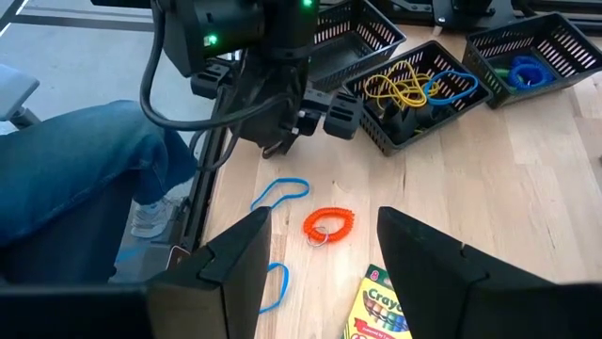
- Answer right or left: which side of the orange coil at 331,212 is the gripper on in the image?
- Left
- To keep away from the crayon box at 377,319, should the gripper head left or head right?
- Left
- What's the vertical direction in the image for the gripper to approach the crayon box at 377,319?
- Down
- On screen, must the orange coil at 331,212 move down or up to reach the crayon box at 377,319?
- Down
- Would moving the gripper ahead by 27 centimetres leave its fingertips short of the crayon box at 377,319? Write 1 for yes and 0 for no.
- 0
